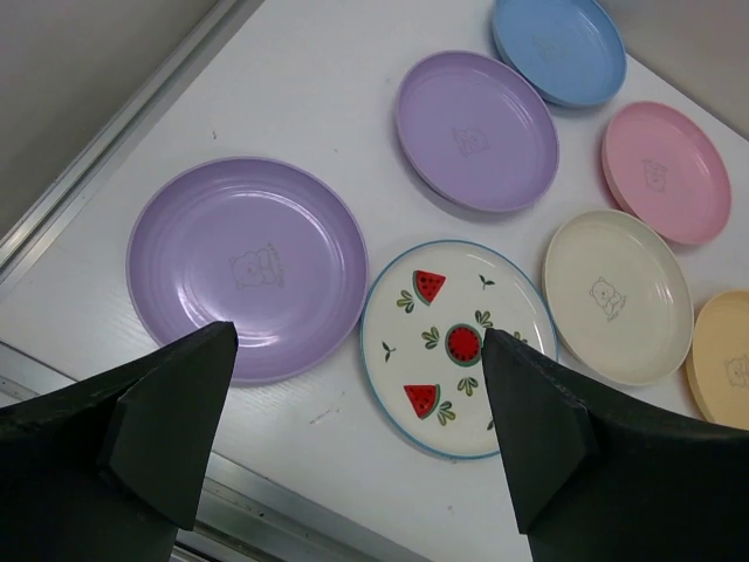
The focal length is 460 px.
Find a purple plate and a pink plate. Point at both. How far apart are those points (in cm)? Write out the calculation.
Purple plate: pixel (248, 242), depth ≈ 41.1 cm
Pink plate: pixel (667, 176), depth ≈ 59.4 cm
Difference in the image plane ≈ 50.6 cm
Depth difference = 59.4 - 41.1 = 18.3 cm
Distance = √(difference in the image plane² + depth difference²) = √(50.6² + 18.3²) = 53.8 cm
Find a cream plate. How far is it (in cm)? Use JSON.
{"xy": [448, 289], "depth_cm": 46.0}
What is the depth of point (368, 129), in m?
0.48
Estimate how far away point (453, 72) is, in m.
0.53
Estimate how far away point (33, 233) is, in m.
0.38
